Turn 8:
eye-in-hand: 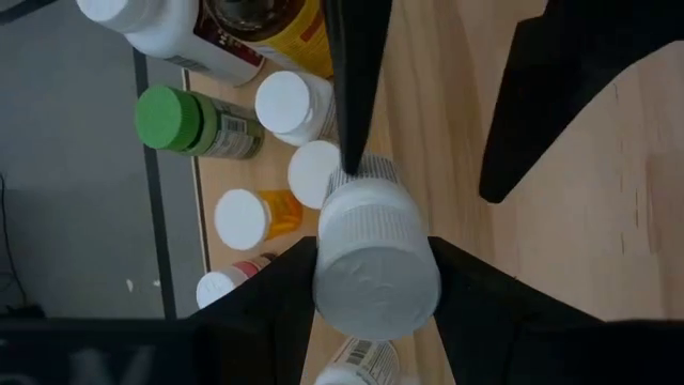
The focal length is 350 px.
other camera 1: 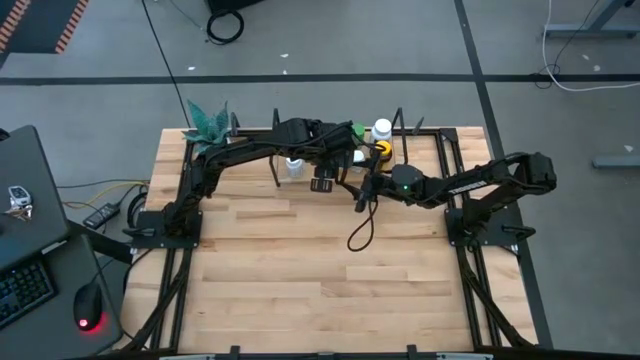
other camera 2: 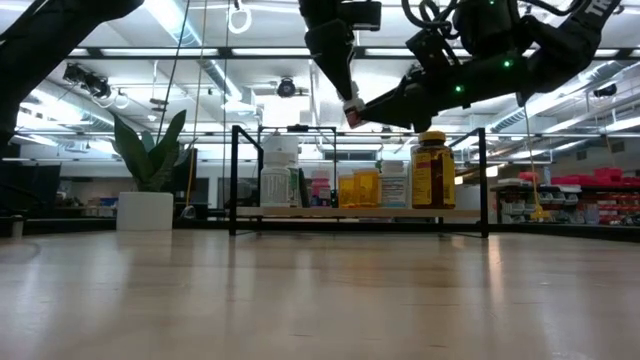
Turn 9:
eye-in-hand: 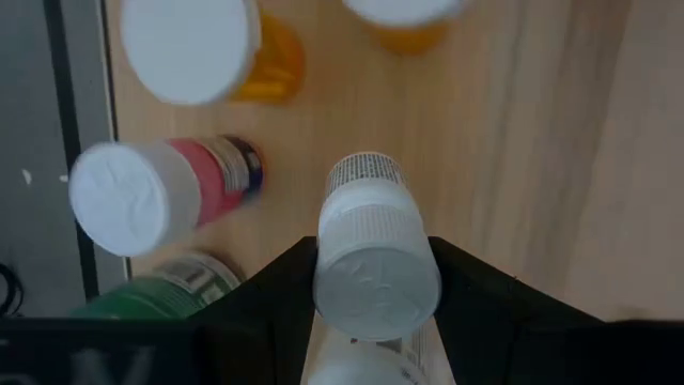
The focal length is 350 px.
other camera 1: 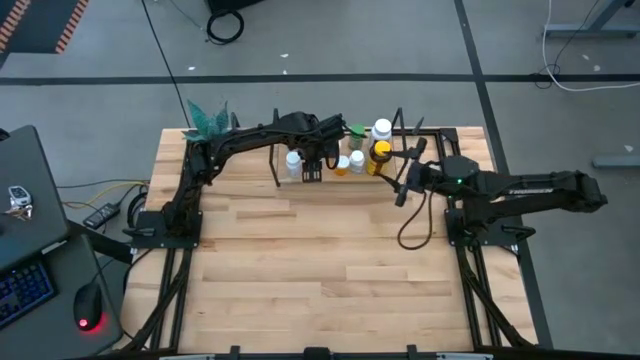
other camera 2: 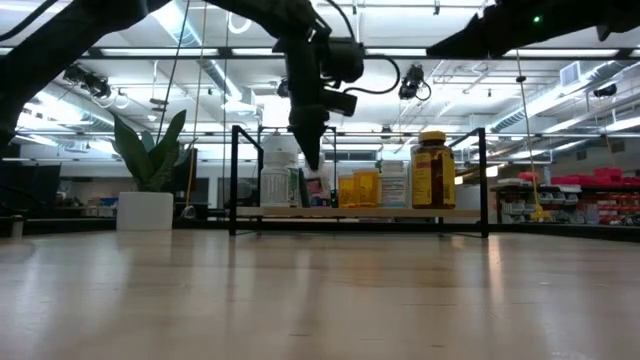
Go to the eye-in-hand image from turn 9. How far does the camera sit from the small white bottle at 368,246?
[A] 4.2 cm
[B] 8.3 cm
B
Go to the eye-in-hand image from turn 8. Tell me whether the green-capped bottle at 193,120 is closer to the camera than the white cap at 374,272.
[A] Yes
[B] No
B
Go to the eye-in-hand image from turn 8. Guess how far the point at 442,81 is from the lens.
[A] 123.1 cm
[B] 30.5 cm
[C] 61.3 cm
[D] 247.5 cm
B
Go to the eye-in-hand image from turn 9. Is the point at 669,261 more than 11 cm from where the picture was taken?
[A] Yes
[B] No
A
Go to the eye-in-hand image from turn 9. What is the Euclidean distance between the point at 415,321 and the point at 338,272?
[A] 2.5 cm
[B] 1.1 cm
A
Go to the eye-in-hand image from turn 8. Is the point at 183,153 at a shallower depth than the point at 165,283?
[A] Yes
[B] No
A
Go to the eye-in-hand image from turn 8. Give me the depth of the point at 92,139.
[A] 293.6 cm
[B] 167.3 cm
B
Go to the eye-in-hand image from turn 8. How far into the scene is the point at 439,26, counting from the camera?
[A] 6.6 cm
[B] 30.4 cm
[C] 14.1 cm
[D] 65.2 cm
B
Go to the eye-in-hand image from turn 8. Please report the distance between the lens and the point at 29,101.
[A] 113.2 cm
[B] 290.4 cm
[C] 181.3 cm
C
